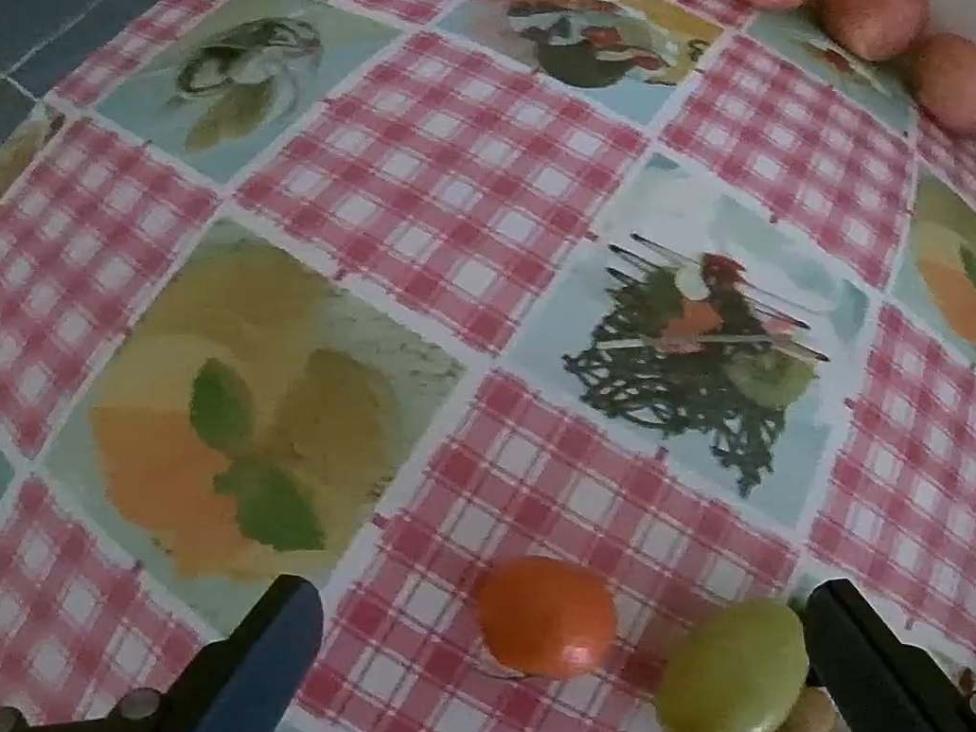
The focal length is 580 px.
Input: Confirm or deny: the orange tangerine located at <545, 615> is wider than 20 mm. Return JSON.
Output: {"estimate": true}
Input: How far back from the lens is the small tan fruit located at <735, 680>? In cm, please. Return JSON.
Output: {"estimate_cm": 14}
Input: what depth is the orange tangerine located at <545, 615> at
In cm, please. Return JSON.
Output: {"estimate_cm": 14}
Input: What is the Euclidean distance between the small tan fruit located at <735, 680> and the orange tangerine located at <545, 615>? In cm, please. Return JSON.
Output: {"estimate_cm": 6}
